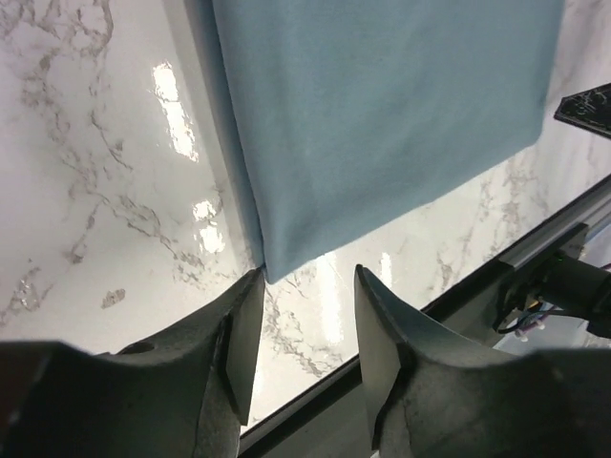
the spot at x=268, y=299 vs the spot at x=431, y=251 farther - The spot at x=431, y=251.
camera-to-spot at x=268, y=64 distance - 15.2 cm.
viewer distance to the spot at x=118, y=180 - 14.5 cm.
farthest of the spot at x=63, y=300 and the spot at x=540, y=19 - The spot at x=540, y=19.
